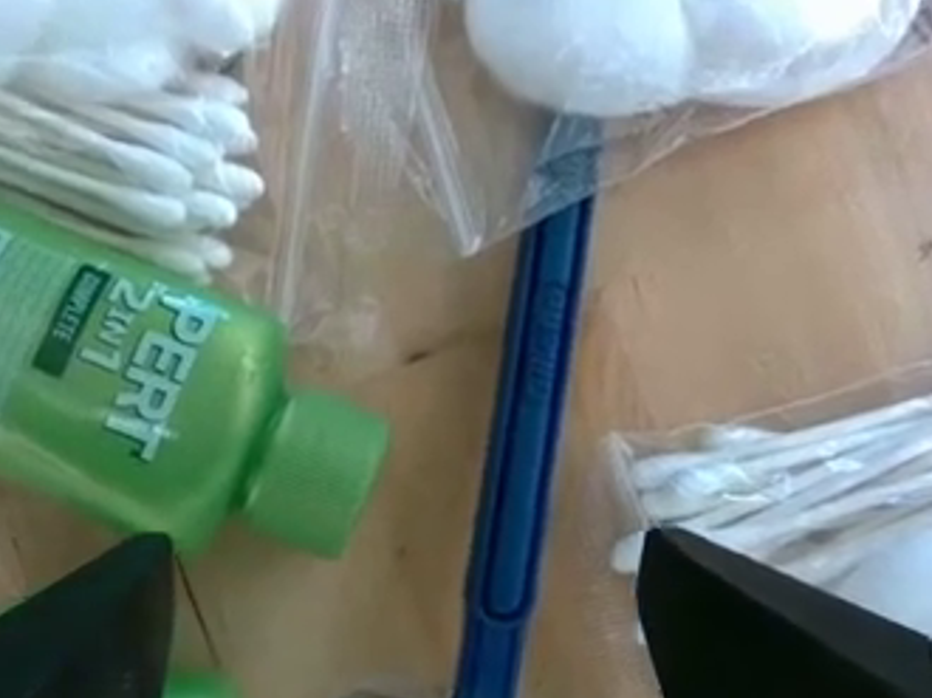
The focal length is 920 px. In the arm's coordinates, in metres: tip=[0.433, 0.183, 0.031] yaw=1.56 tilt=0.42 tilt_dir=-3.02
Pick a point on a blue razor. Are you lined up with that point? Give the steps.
Blue razor: pixel (501, 572)
Going straight down, the gripper lands at: (421, 562)
Gap right in the image ≈ 0.011 m
Gap up in the image ≈ -0.001 m
Image right, in the arm's axes = (cos(yaw), sin(yaw)) = (cos(1.56), sin(1.56)) = (0.011, 1.000)
Image up, in the arm's axes = (-sin(yaw), cos(yaw)) = (-1.000, 0.011)
Move = gap right × image right + gap up × image up = 0.011 × (0.011, 1.000) + (-0.001) × (-1.000, 0.011) = (0.001, 0.011) m
Goal = tip + move = (0.433, 0.183) + (0.001, 0.011) = (0.434, 0.194) m
Distance to move = √(0.001² + 0.011²) = 0.011 m
Lined up (within 0.02 m)? 0.011 < 0.02, so yes
